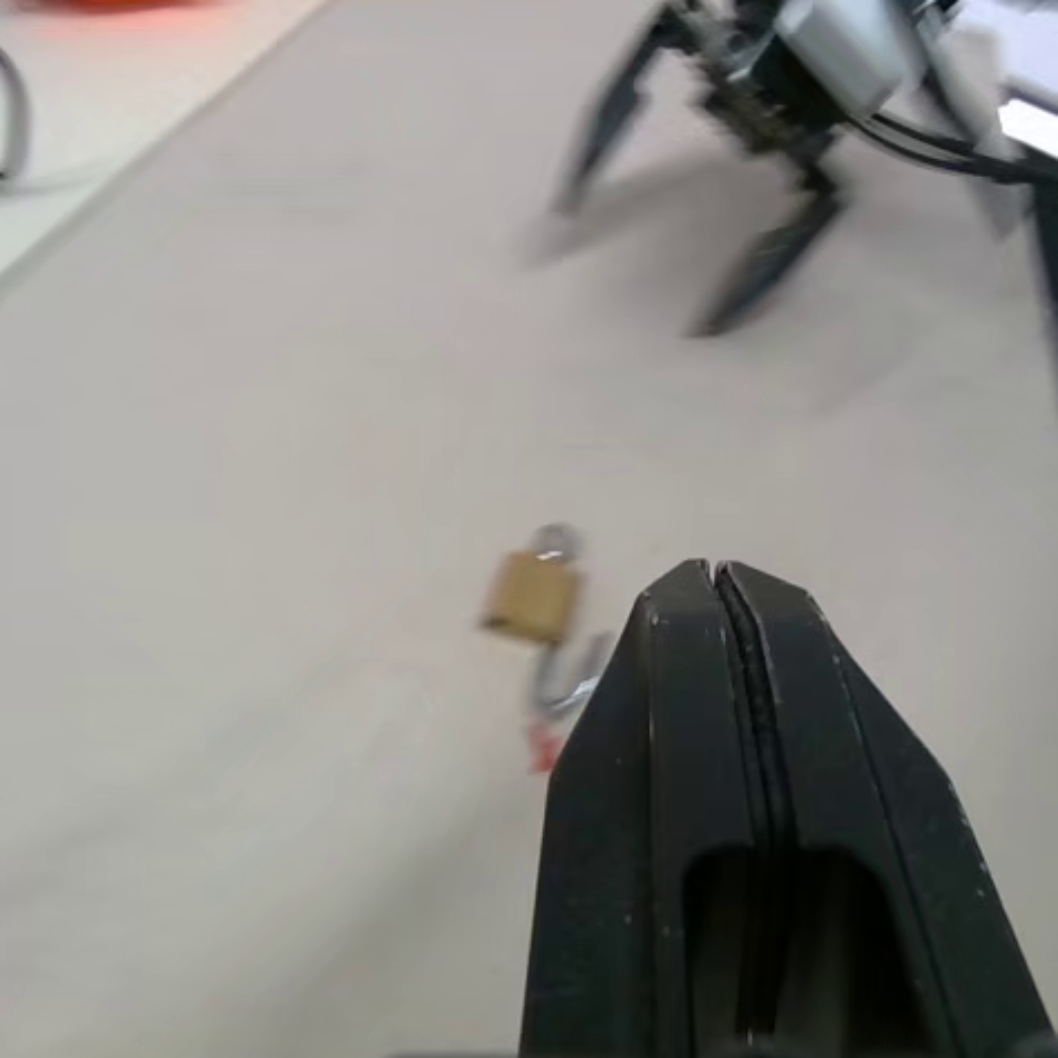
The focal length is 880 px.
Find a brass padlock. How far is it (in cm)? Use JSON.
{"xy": [536, 583], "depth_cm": 25.0}
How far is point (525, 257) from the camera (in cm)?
34.6
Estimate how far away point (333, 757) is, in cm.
20.8
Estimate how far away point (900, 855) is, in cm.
6.1
